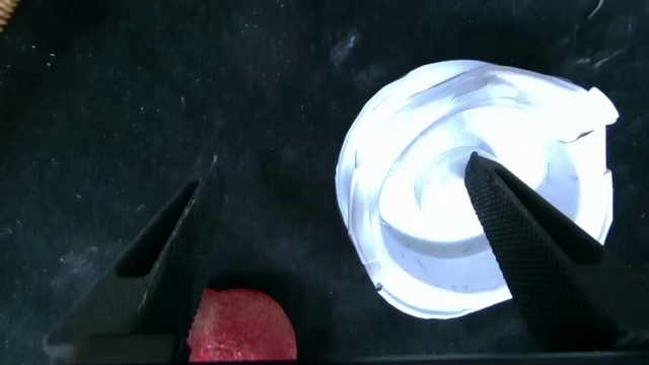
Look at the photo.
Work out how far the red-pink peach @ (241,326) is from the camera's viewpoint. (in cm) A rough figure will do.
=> 14
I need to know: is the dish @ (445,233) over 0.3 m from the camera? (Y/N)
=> N
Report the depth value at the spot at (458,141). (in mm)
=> 125
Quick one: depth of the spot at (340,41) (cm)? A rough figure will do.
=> 13
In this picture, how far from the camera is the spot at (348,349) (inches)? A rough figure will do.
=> 7
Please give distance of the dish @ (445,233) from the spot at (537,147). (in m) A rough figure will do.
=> 0.05
